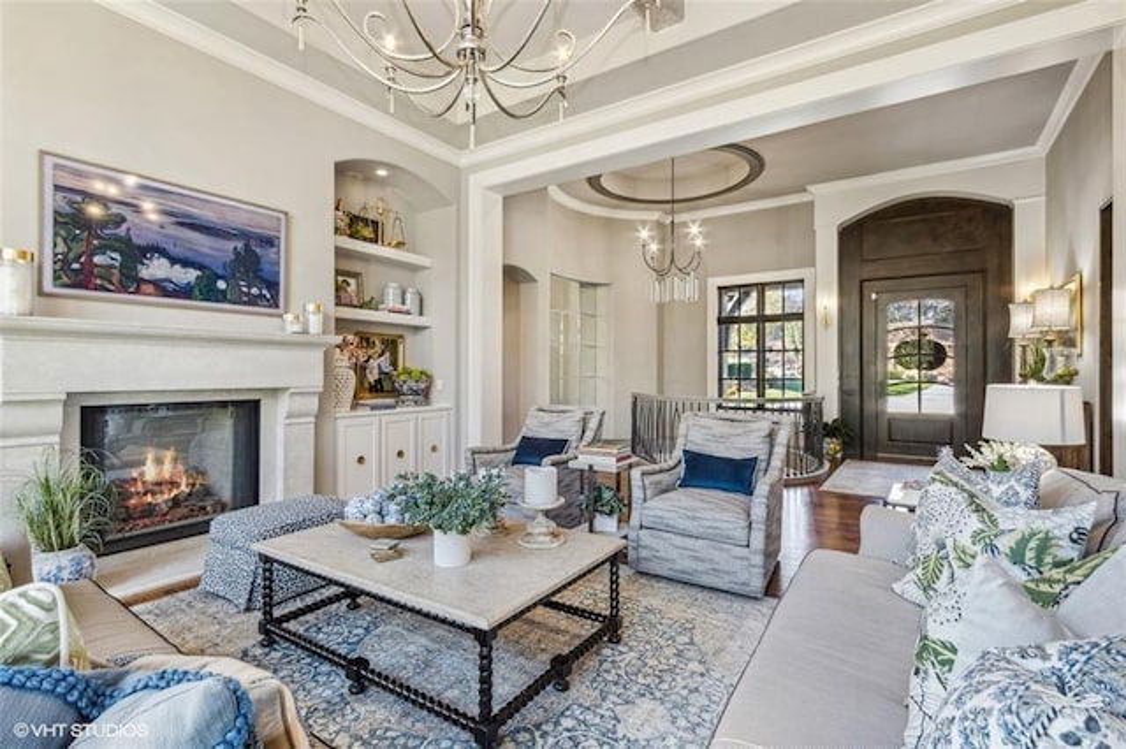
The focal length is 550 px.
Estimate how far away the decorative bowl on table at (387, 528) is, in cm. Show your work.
Opposite edges: (340, 525), (426, 531)
Physical size ≈ 38.0 cm
Apparent size = √((426 - 340)² + (531 - 525)²) = 86 px
Depth = focal length × physical size / apparent size = 550 × 38.0 / 86 = 243.0 cm
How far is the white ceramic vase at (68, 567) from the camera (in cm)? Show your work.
Opposite edges: (31, 570), (96, 560)
Physical size ≈ 31.8 cm
Apparent size = √((96 - 31)² + (570 - 560)²) = 66 px
Depth = focal length × physical size / apparent size = 550 × 31.8 / 66 = 265.0 cm
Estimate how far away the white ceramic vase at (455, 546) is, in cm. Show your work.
Opposite edges: (432, 549), (472, 549)
Physical size ≈ 15.5 cm
Apparent size = 472 - 432 = 40 px
Depth = focal length × physical size / apparent size = 550 × 15.5 / 40 = 213.1 cm
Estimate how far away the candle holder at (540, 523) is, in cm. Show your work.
Opposite edges: (556, 495), (556, 547)
Physical size ≈ 22.5 cm
Apparent size = 547 - 495 = 52 px
Depth = focal length × physical size / apparent size = 550 × 22.5 / 52 = 238.0 cm
